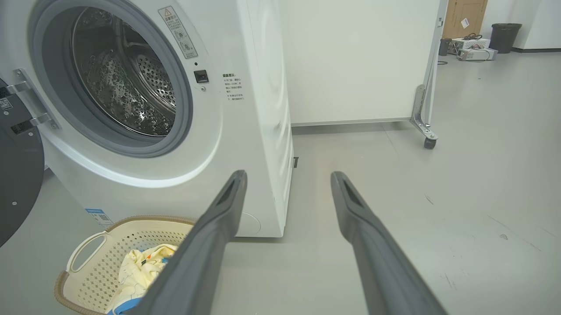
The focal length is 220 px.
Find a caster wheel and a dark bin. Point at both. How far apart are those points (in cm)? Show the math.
Caster wheel: at (429, 142), depth ≈ 91.5 cm
Dark bin: at (505, 29), depth ≈ 212.8 cm
Gap in the image plane ≈ 222.2 cm
Depth gap = 212.8 − 91.5 = 121.3 cm
Distance = √(gap in the image plane² + depth gap²) = √(222.2² + 121.3²) = 253.2 cm
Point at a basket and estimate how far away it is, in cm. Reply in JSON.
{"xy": [86, 285], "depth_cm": 47.1}
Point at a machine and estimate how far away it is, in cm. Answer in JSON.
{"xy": [147, 81], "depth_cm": 71.8}
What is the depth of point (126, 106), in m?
0.677
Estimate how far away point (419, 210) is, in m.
0.670
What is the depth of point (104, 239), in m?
0.532
